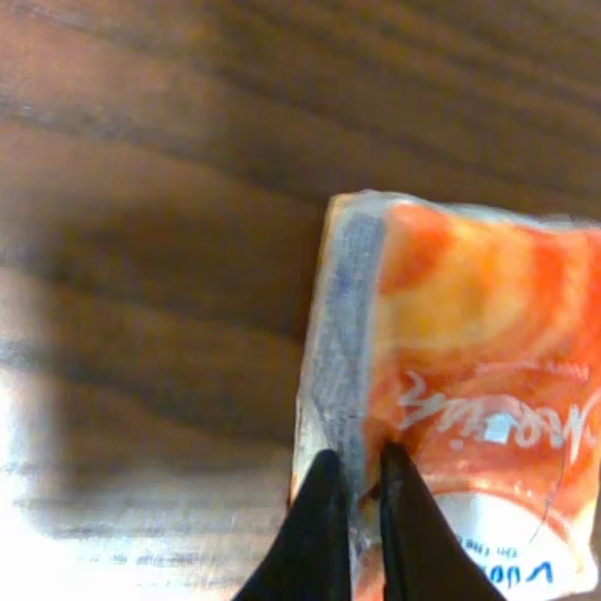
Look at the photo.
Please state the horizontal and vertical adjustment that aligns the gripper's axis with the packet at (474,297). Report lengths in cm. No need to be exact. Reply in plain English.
Aligning the claw with the packet at (474,297) in the end effector's frame takes 2 cm right and 3 cm up.
